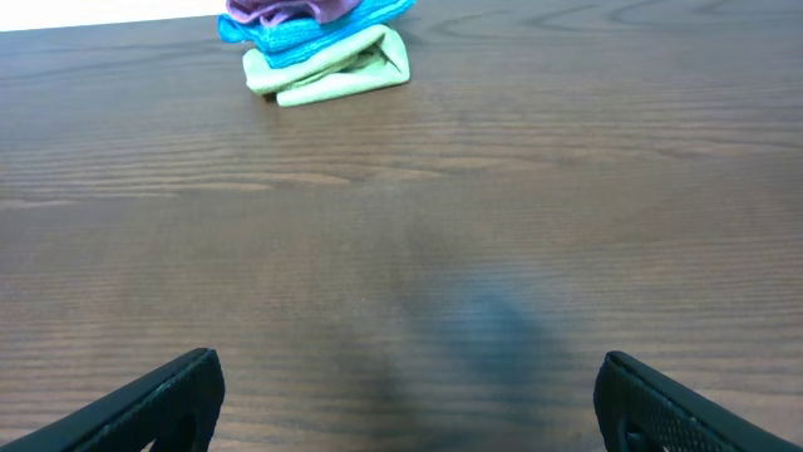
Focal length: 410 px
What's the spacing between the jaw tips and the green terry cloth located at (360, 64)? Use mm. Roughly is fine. 354 mm
